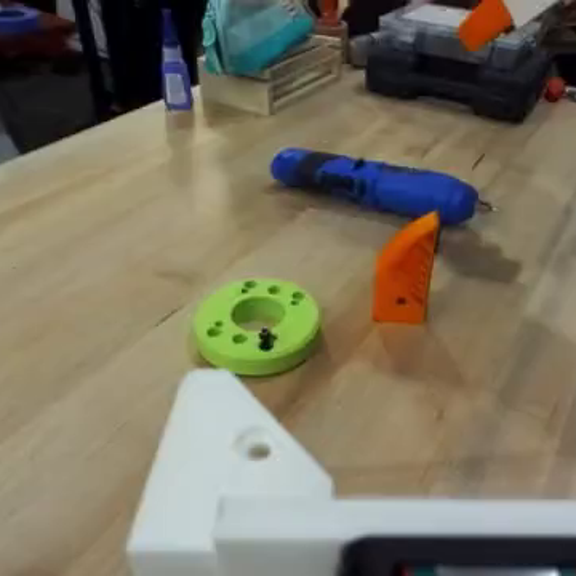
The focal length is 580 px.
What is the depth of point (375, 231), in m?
0.549
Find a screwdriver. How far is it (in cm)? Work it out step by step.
Pixel: (405, 191)
Edge pixels: (273, 163), (494, 209)
Span in the image = √((494 - 273)² + (209 - 163)²) = 226 px
Actual span ≈ 22.8 cm
Depth = focal length · actual span / span in the image = 580 · 22.8 / 226 = 58.5 cm
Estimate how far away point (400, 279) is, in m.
0.417
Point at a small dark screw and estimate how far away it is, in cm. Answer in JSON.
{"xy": [266, 336], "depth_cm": 38.8}
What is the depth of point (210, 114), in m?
0.751
